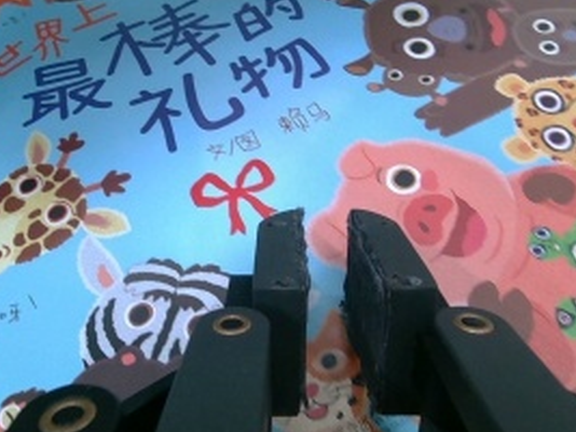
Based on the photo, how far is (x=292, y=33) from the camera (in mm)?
159

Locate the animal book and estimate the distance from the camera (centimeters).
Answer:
(154, 126), 14.4 centimeters

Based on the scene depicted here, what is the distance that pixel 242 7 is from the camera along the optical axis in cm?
16.7

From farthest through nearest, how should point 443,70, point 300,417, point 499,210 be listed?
point 443,70
point 499,210
point 300,417

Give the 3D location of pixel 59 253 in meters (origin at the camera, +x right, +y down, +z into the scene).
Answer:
(-0.061, 0.010, 0.124)

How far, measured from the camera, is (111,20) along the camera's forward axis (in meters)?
0.170

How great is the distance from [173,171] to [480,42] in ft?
0.341

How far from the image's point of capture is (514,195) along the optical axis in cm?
12.2

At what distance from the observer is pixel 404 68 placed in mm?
146

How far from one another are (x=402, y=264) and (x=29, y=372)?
0.297 feet

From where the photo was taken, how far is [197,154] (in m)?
0.137

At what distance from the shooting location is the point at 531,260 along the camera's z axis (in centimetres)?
11.3

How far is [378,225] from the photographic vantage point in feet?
0.296

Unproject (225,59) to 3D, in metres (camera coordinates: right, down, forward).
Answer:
(-0.021, -0.052, 0.155)

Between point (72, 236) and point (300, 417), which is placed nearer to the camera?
point (300, 417)

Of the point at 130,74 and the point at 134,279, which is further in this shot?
the point at 130,74

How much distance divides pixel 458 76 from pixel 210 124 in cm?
7.7

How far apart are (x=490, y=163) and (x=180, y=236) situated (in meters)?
0.086
